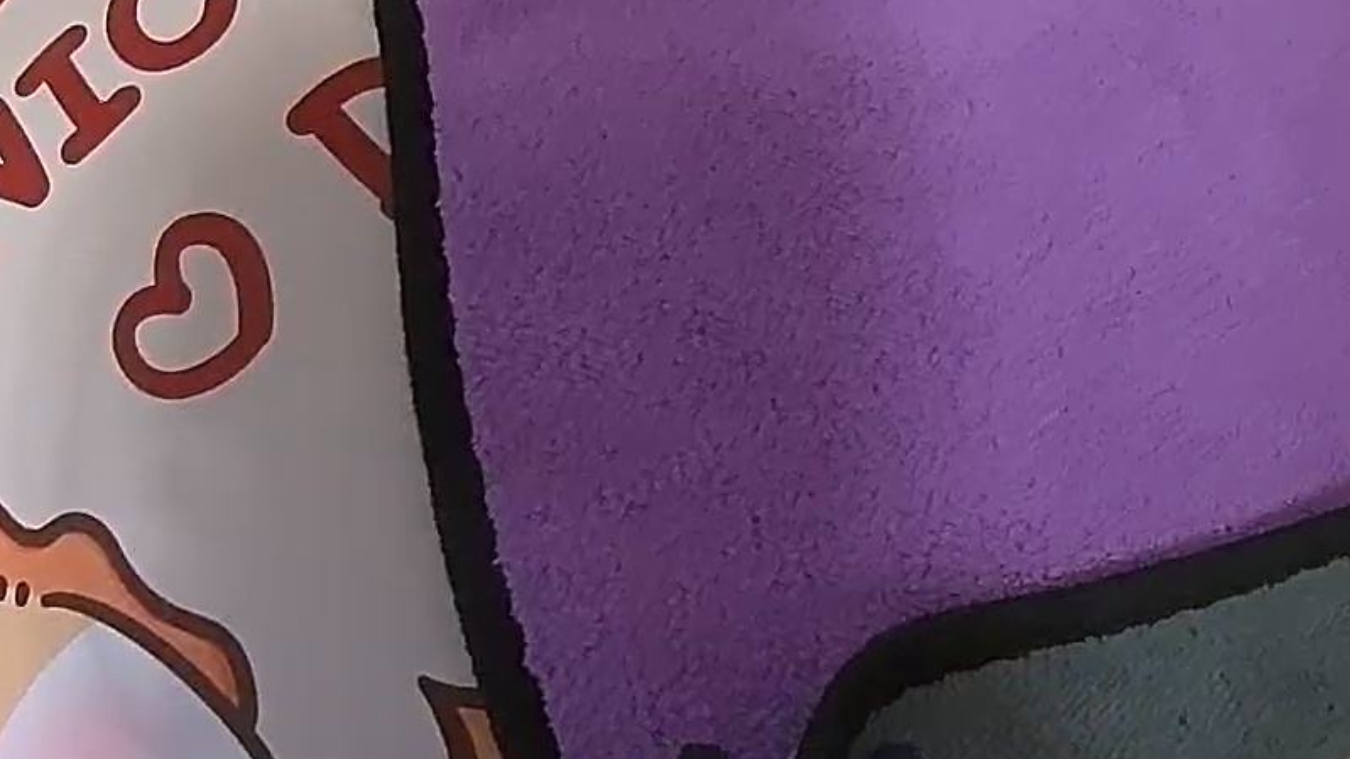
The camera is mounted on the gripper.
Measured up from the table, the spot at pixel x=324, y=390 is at 0 mm.
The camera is 147 mm above the table.
